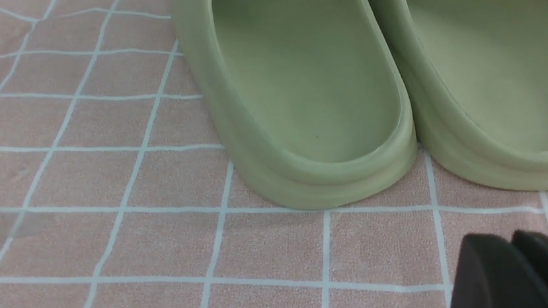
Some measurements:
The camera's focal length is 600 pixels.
The distance between the camera and the olive slides at <394, 39> comes out to 302 millimeters.
The distance from the olive slides at <394, 39> to the surface at <268, 277> is 136 millimeters.
The distance of the surface at <471, 264> from the surface at <340, 288> is about 144 millimeters.
A string stretched from the surface at <328, 27> to the surface at <295, 225> would measure 119 millimeters.
The 3D distance between the surface at <355, 291> and the surface at <87, 71> comes to 213 millimeters.
Looking through the camera, the surface at <295, 225> is about 271 millimeters away.
The depth gap between the surface at <268, 277> and the farther surface at <87, 71> is 106 millimeters.
Between the surface at <471, 264> and the surface at <340, 288>, the one lying at greater depth is the surface at <340, 288>.
